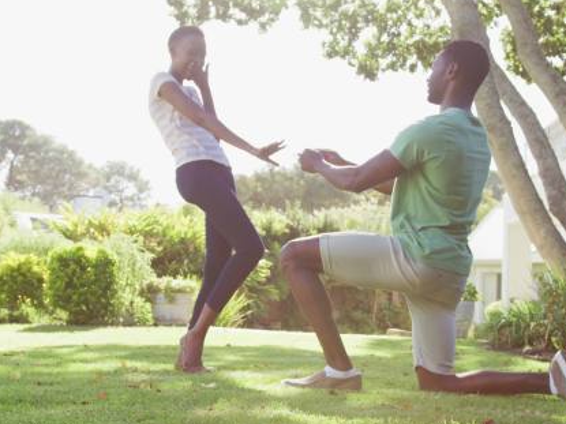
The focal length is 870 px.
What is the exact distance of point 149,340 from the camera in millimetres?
8442

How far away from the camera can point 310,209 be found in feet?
193

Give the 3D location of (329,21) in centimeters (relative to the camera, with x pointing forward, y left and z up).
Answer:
(1539, -83, 340)

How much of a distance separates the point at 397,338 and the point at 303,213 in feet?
34.3

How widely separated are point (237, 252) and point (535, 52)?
6.62 meters

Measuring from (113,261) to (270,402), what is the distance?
337 inches

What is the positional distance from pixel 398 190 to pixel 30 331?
700 cm

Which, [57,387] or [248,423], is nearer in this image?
[248,423]

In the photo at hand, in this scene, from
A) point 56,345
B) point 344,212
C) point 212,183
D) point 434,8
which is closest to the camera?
point 212,183

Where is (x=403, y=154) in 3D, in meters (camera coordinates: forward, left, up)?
(3.90, -0.54, 0.26)

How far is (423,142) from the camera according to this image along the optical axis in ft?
12.8

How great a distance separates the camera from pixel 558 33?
1467 centimetres

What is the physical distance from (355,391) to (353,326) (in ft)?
49.4

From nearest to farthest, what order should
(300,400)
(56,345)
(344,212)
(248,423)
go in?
(248,423), (300,400), (56,345), (344,212)

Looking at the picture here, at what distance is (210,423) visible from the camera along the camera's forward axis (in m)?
3.28

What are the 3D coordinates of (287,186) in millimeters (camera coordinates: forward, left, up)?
(59214, -286, 1770)

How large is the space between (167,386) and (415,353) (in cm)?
126

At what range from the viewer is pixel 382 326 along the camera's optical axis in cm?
1910

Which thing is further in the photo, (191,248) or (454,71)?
(191,248)

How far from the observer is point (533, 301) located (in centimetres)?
971

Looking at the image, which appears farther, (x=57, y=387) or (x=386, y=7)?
(x=386, y=7)

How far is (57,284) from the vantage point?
11.9m

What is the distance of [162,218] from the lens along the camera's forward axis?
55.7 ft
